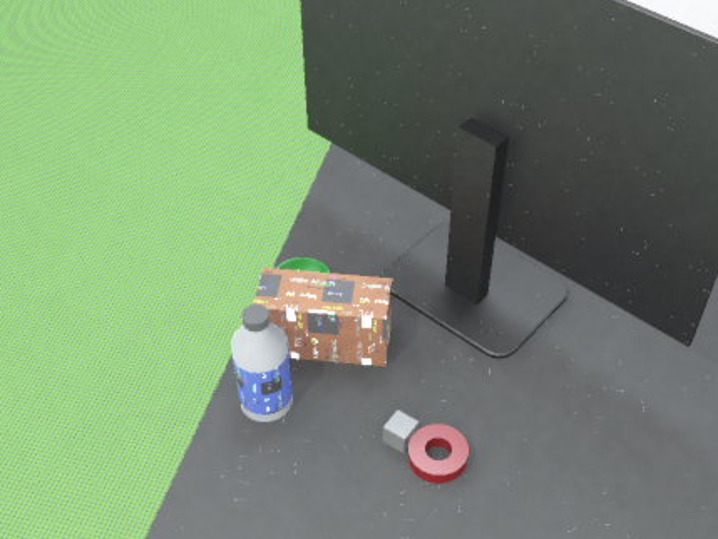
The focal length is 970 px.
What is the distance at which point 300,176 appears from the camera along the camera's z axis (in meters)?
2.82

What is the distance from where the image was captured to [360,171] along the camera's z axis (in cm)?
150.4

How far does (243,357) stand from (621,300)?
0.45 metres

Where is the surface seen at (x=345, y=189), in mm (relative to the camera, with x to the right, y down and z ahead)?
(-20, -120, 1474)

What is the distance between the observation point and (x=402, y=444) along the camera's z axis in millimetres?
1135

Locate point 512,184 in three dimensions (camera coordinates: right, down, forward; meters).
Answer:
(0.184, -0.101, 1.157)

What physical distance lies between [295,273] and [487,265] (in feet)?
0.82

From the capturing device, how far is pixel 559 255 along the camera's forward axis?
1.17m

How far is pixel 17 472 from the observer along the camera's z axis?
84.31 inches

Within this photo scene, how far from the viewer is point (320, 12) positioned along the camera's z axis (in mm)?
1226

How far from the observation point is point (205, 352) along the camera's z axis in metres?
2.37

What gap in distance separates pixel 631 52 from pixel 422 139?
13.63 inches

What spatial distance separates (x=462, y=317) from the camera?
1282 mm

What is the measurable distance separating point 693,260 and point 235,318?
1571 mm

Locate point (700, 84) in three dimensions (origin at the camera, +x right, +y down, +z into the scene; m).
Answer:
(0.321, -0.174, 0.903)

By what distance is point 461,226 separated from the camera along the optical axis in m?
1.23

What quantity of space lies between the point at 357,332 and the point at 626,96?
434 millimetres
